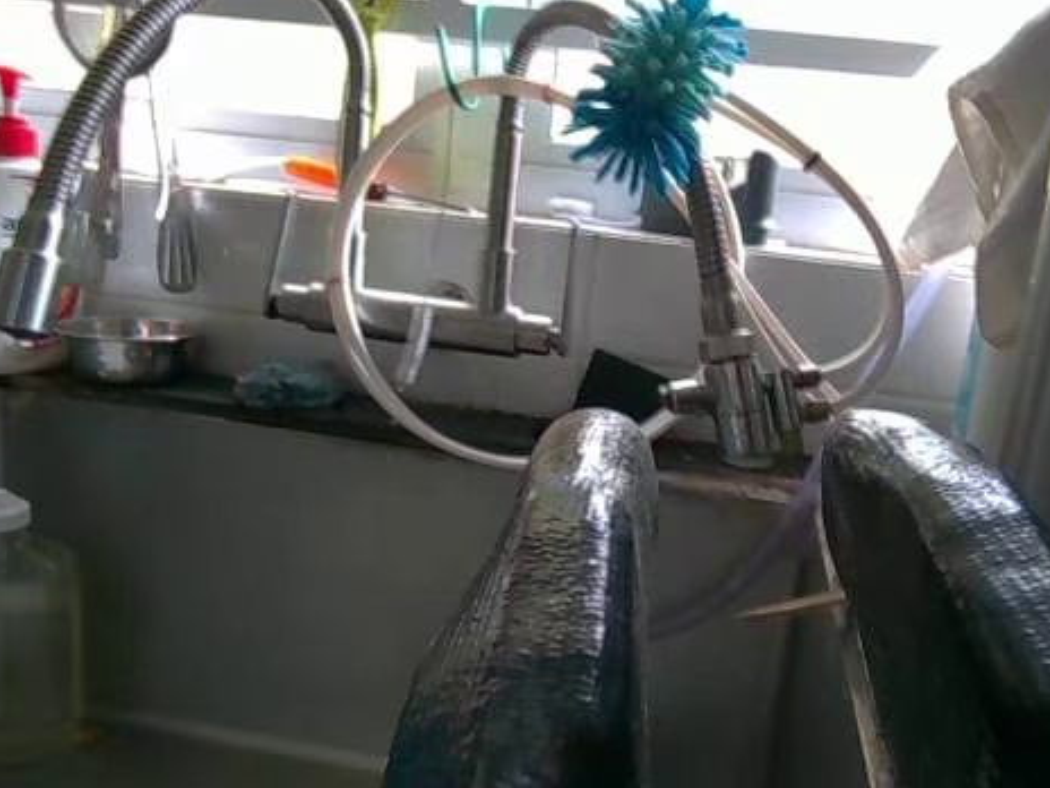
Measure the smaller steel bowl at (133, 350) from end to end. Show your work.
Actual size ≈ 7.1 cm
Edges: (69, 350), (184, 350)
Apparent size = 184 - 69 = 115 px
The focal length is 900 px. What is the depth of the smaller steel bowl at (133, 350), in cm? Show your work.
Depth = focal length * actual size / apparent size = 900 * 7.1 / 115 = 55.6 cm
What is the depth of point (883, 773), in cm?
8.3
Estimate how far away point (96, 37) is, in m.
0.60
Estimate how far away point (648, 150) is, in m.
0.37
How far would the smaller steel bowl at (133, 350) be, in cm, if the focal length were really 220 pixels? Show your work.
Depth = focal length * actual size / apparent size = 220 * 7.1 / 115 = 13.6 cm
